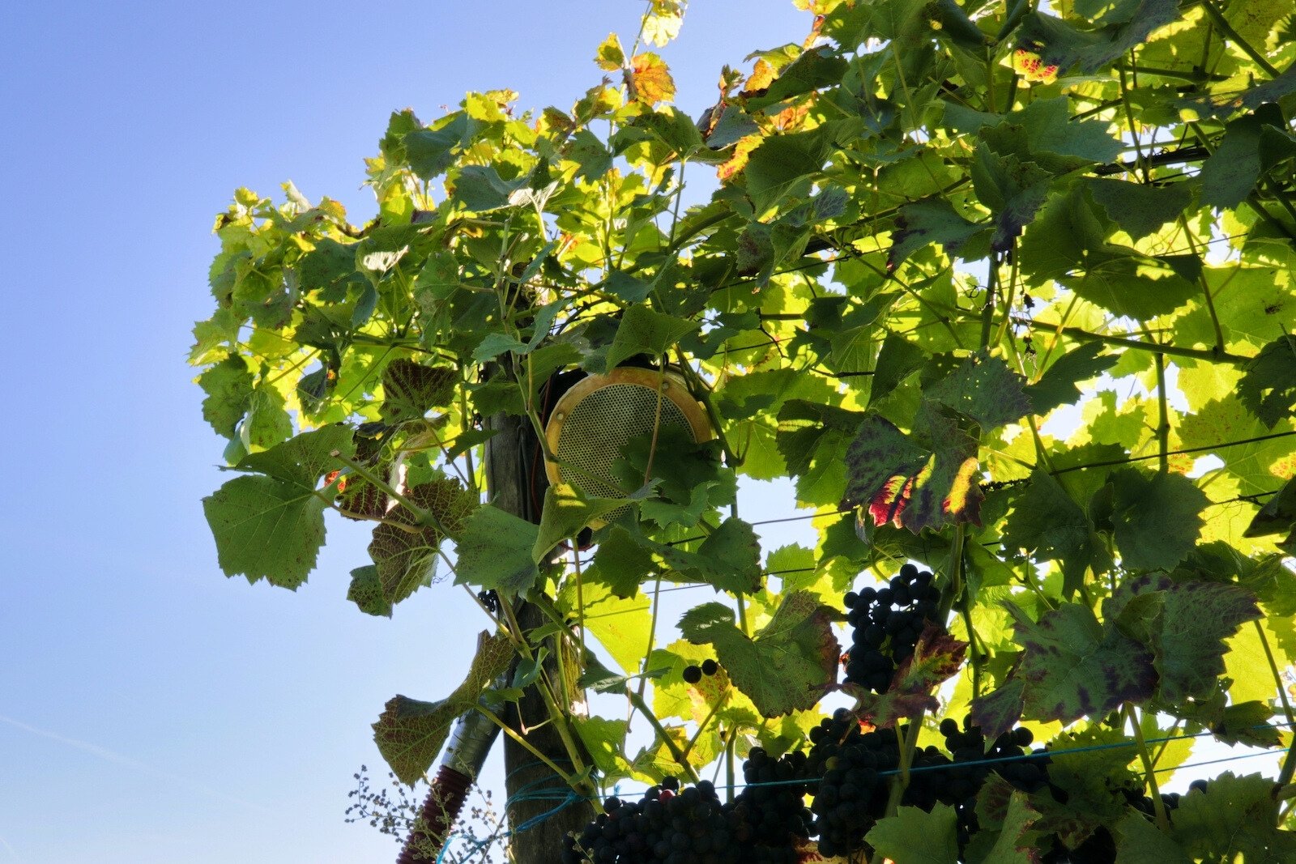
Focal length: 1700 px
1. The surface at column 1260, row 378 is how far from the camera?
About 178.5 centimetres from the camera.
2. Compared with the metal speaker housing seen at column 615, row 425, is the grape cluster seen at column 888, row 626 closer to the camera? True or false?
true
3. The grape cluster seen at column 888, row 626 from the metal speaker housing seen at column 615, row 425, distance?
51.1 centimetres
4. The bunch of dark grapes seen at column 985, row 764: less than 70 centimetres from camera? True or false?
false
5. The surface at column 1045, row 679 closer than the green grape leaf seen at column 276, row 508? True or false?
true
